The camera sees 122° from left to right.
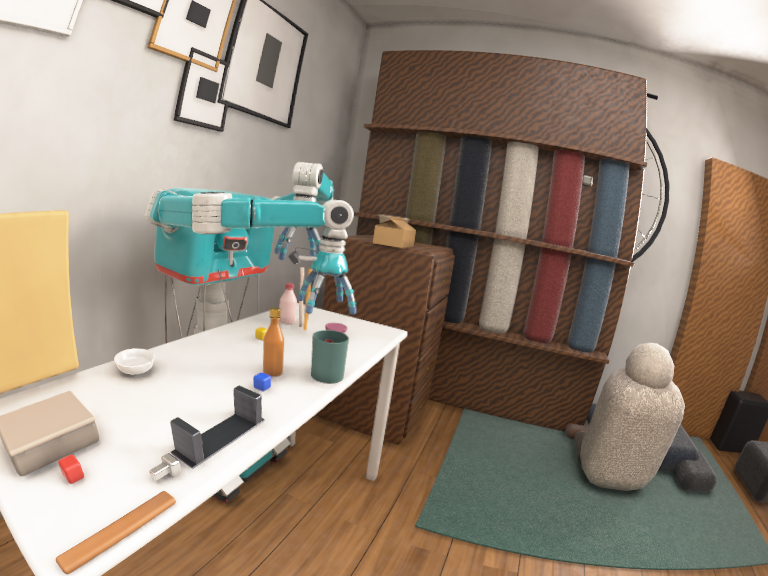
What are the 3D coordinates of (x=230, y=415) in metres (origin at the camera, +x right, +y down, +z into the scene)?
(-0.307, 0.255, 0.647)

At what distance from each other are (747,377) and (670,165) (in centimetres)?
173.3

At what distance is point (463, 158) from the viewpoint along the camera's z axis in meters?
1.89

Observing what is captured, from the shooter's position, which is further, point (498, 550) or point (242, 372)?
point (498, 550)

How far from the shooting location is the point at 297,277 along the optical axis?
239.8 cm

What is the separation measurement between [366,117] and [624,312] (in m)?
2.33

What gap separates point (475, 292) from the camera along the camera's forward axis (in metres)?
2.06

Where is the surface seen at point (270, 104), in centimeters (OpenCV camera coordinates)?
(-61.5, -99.5, 171.6)

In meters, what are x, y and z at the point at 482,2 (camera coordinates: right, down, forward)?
(0.655, -1.899, 1.810)

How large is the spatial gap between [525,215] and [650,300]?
3.774 feet

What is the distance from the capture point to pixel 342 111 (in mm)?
2438

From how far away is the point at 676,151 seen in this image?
175.0cm

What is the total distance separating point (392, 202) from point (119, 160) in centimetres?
153.9

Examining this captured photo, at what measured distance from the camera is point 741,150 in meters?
1.52

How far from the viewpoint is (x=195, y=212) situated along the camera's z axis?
0.70 m

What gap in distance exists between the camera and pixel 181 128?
1.27 metres

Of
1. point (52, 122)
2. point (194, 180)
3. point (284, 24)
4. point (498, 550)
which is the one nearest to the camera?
point (52, 122)

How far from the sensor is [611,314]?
5.845 feet

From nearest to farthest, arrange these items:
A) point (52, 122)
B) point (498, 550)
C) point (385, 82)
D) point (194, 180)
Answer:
point (52, 122) → point (498, 550) → point (194, 180) → point (385, 82)

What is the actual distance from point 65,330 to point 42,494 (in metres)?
0.40

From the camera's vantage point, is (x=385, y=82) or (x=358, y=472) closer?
(x=358, y=472)

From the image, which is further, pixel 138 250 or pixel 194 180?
pixel 194 180

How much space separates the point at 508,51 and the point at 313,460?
110.61 inches
